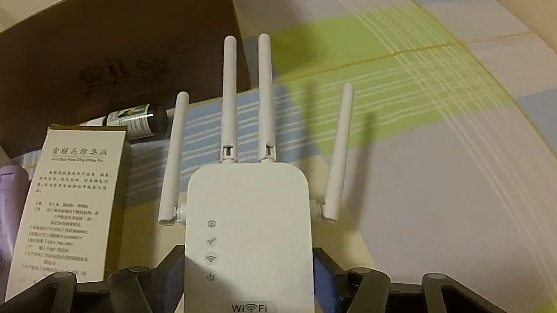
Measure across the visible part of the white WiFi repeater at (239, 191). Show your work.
Real size ≈ 8.2 cm
Edge pixels: (163, 180), (340, 206)
Size in pixels = sqrt((340 - 163)^2 + (206 - 180)^2) = 179 px
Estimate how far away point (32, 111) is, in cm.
24.1
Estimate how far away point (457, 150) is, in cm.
20.5
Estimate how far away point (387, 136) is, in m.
0.221
